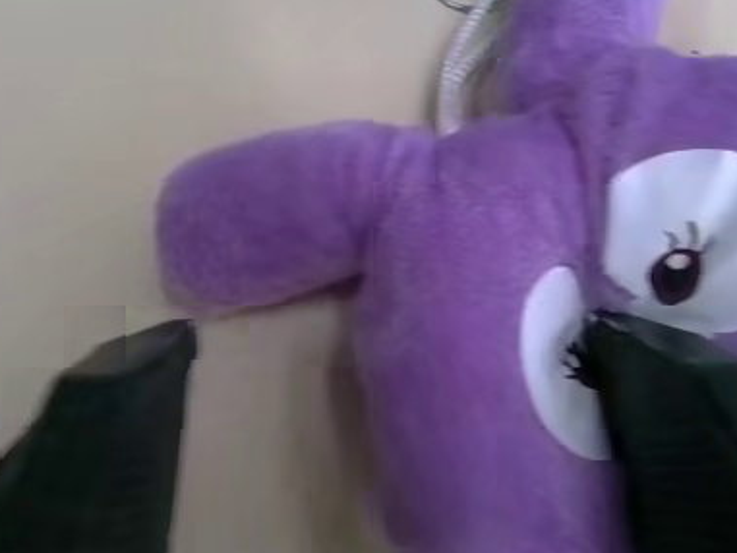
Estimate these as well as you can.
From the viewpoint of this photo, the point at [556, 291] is 9 centimetres away.
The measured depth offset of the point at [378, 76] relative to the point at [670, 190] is 5 centimetres.
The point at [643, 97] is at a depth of 10 centimetres.
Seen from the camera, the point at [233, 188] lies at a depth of 11 centimetres.
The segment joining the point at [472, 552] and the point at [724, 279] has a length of 5 centimetres.
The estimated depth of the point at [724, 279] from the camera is 9 centimetres.
